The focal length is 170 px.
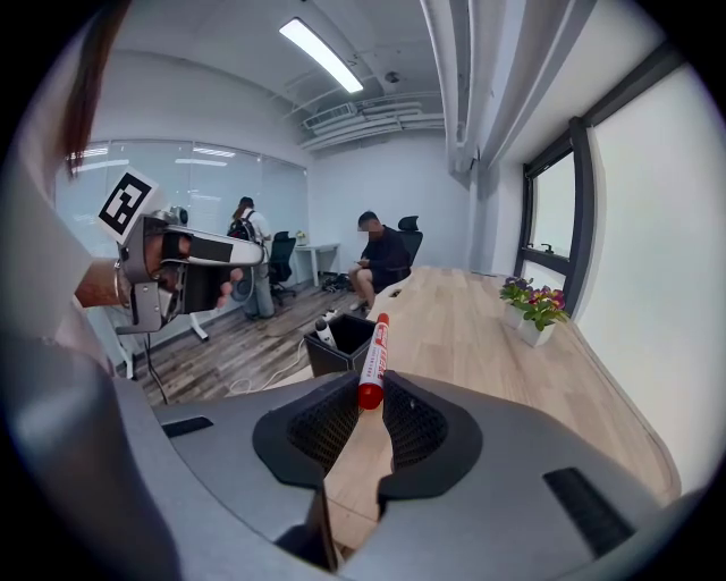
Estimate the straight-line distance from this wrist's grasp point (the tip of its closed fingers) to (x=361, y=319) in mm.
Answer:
160

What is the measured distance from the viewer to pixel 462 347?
0.361m

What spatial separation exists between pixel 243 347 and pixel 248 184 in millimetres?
2343

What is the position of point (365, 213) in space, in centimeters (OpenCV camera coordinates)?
(-5.8, -74.3, 161.0)

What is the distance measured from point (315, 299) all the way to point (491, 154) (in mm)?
3008

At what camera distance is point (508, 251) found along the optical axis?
55.76 inches

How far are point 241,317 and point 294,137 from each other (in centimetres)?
325.3

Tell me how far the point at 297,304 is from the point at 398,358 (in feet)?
7.583

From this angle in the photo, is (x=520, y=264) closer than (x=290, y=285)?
Yes

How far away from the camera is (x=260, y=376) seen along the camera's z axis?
3.601 ft

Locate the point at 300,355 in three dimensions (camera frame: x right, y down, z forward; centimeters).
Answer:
(-62.0, 57.7, 136.3)

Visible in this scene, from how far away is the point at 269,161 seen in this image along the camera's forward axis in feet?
7.279

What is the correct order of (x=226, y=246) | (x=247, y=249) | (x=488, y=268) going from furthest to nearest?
1. (x=488, y=268)
2. (x=247, y=249)
3. (x=226, y=246)

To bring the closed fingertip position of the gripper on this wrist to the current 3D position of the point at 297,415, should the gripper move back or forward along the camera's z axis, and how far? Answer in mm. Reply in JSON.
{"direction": "back", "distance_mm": 48}

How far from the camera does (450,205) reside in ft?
7.725

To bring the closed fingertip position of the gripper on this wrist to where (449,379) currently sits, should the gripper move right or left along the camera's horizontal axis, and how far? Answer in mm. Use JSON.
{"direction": "right", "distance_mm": 150}

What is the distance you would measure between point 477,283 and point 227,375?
6.184 ft

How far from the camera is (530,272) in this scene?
4.009 ft

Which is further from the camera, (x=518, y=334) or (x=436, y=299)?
(x=436, y=299)

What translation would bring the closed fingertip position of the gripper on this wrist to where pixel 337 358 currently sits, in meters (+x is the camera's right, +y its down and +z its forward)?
(-0.033, 0.028, 0.084)

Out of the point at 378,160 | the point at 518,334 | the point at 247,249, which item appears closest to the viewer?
the point at 247,249

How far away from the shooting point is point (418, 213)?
258.7cm

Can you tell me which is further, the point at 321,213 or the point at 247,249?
the point at 321,213

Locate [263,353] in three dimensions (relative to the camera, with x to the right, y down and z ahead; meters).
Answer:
(-0.978, 0.584, 1.350)

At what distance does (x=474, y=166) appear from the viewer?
5.652 ft

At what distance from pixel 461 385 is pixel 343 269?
132.07 inches

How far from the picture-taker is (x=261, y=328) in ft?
5.654
